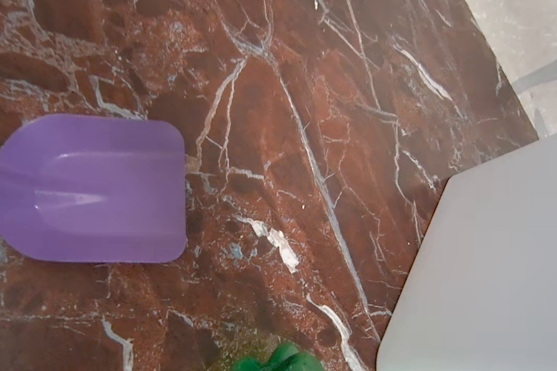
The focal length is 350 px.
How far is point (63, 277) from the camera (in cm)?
17.3
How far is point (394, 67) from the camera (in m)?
0.363
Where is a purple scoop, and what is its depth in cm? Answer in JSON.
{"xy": [79, 189], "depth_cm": 17.9}
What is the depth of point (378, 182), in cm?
31.3
